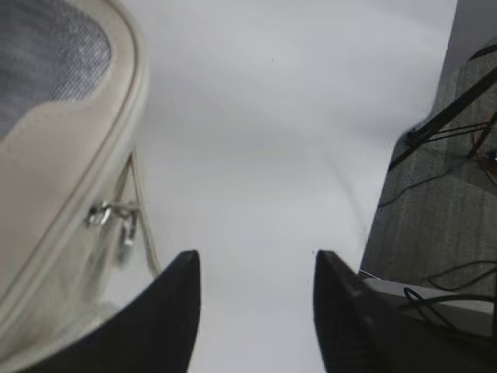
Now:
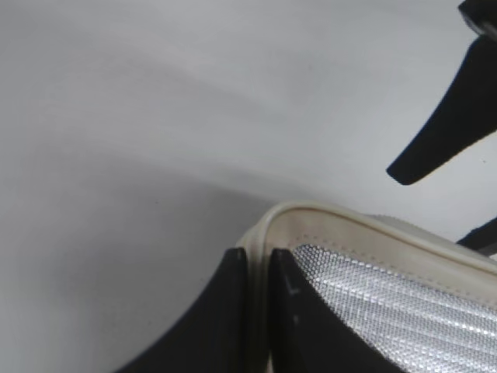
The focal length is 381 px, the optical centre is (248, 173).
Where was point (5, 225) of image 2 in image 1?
out of view
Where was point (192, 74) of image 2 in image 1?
out of view
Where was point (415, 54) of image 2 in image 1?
out of view
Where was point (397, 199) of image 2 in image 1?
[177, 67]
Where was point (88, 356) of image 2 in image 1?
out of view
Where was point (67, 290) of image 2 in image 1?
out of view
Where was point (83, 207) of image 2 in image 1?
out of view
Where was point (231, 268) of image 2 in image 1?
on the gripper
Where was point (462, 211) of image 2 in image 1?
[238, 86]
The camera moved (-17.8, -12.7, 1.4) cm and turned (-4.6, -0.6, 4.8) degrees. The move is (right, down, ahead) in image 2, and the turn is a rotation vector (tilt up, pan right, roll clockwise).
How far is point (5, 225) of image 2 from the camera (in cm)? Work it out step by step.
Match in image 1: out of view, so can't triangulate
Estimated depth: about 24.6 cm
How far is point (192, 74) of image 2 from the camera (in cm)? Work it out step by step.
Match in image 1: out of view, so can't triangulate
Estimated depth: about 30.3 cm
